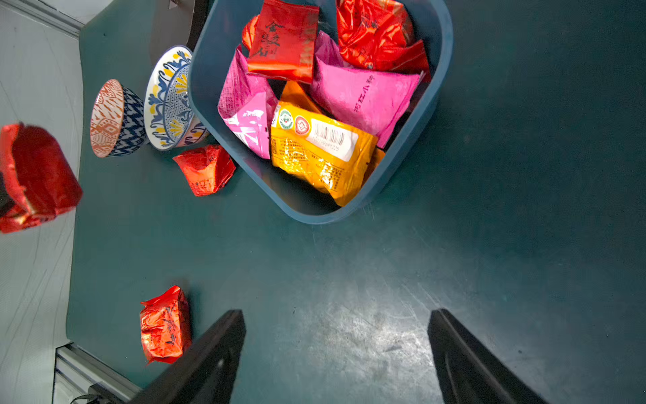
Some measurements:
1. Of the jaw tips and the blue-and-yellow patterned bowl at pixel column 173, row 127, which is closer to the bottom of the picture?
The jaw tips
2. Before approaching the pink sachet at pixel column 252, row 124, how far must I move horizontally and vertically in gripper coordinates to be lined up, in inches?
2.6 inches left / 2.1 inches up
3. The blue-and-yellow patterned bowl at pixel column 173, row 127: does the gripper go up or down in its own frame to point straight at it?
Up
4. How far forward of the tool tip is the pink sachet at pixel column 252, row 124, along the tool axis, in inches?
5.7 inches
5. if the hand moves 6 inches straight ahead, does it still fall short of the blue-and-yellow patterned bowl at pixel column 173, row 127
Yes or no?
Yes
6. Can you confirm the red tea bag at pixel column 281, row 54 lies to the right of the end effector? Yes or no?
No
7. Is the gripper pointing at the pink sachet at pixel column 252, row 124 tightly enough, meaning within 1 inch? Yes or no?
No
